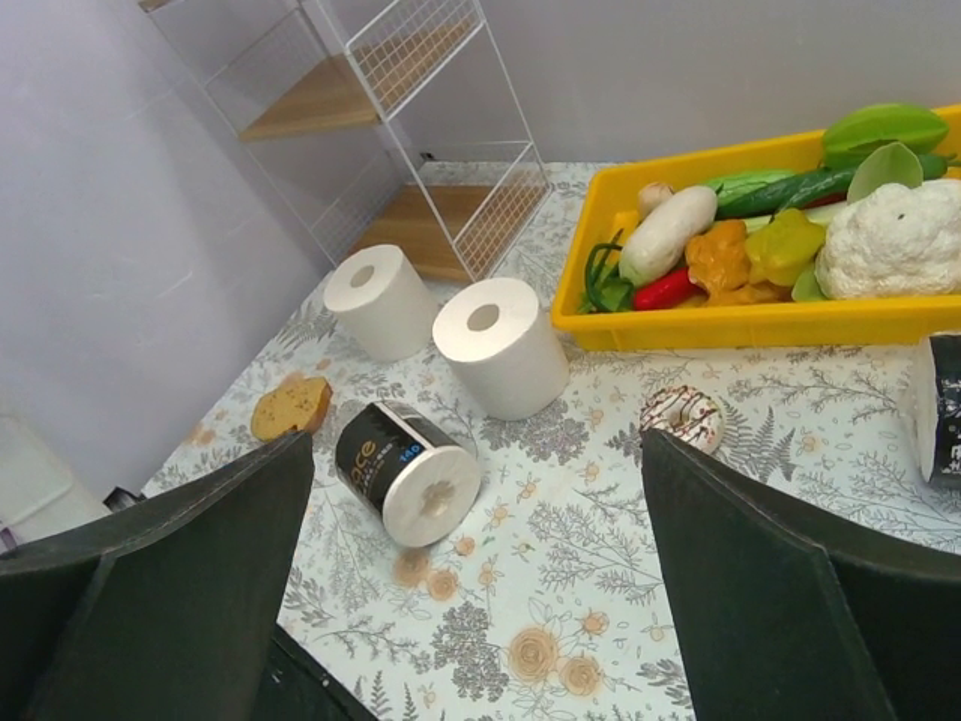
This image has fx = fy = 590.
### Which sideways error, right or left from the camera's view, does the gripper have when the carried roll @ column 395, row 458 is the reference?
right

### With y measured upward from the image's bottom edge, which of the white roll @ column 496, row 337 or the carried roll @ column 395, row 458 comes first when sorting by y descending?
the white roll

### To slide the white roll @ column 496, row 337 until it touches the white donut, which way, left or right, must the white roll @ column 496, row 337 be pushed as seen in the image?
right

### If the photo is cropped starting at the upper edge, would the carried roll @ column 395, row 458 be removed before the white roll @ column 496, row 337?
no

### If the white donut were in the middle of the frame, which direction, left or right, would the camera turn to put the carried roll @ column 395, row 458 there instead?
left

